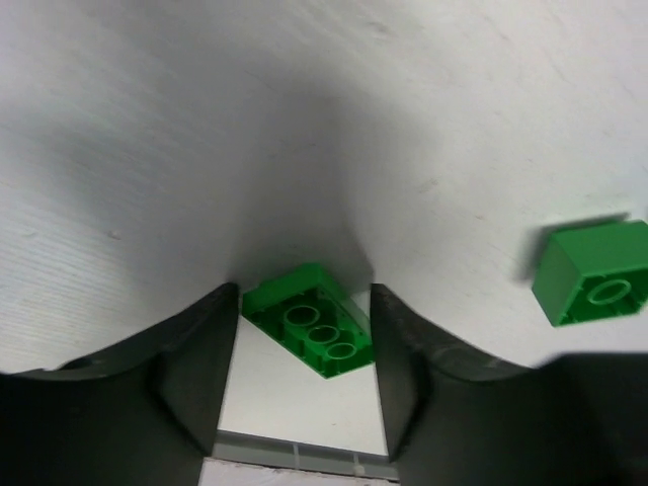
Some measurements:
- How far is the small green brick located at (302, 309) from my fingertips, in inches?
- It's 0.3in.
